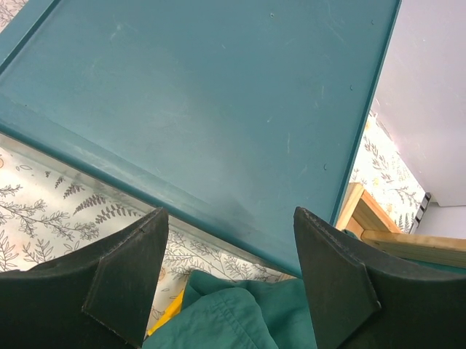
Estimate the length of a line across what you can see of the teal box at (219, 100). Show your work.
Real span ≈ 23.5 cm
Edges: (26, 43), (358, 141)
Apparent span = √((358 − 26)² + (141 − 43)²) = 346 px
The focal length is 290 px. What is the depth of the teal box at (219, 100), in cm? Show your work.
Depth = focal length × real span / apparent span = 290 × 23.5 / 346 = 19.7 cm
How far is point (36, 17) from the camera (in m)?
0.14
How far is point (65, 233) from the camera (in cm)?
27.4
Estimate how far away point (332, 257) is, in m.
0.09
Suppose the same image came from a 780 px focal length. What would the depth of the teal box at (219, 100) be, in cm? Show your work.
Depth = focal length × real span / apparent span = 780 × 23.5 / 346 = 53.0 cm
